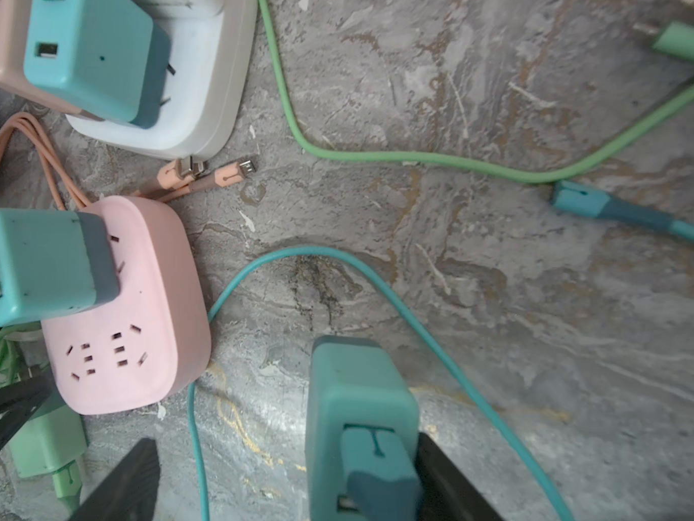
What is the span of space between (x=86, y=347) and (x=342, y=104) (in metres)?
0.172

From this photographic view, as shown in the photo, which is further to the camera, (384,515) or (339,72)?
(339,72)

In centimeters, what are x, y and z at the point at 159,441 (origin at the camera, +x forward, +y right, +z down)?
(18.1, -11.0, 10.0)

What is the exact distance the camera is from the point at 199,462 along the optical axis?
17.2cm

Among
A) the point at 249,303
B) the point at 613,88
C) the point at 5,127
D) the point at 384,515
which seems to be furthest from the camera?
the point at 5,127

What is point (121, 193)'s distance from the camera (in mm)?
182

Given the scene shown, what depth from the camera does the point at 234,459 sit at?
0.171 metres

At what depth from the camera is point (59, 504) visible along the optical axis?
200mm

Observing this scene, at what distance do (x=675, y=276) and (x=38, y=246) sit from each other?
227 millimetres

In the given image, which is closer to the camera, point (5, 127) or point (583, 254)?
point (583, 254)

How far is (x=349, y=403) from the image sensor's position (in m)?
0.089

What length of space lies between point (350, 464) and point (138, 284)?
11.9 cm

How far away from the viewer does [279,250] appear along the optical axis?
16.3 cm

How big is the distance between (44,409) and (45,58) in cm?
18.3

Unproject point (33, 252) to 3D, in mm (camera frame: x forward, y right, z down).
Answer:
(109, -120, -3)

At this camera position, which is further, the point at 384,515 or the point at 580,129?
the point at 580,129

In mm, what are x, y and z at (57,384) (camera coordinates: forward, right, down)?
(159, -160, 65)

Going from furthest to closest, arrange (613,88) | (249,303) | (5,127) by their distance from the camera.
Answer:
(5,127), (249,303), (613,88)

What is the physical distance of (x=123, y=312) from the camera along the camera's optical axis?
0.472 ft

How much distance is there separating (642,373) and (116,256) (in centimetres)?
21.1

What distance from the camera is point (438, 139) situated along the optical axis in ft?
0.491

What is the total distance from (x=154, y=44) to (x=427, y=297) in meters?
0.152

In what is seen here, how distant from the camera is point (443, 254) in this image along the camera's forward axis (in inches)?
5.91
